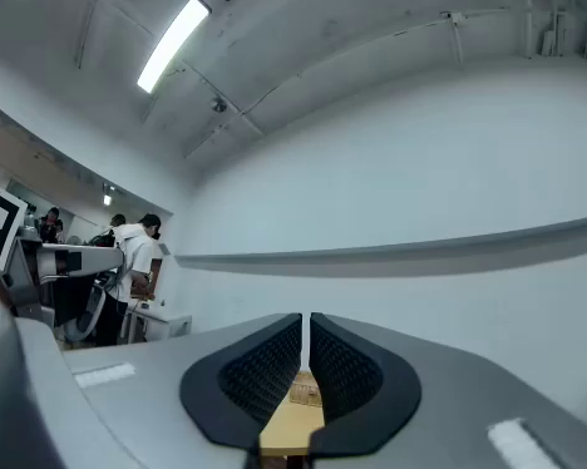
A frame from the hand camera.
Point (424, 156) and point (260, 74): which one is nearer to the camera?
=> point (424, 156)
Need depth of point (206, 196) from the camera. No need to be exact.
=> 8 feet
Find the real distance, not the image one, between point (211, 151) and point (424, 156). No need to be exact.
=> 9 feet
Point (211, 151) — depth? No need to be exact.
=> 9 feet
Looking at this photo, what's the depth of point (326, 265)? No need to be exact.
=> 4 feet
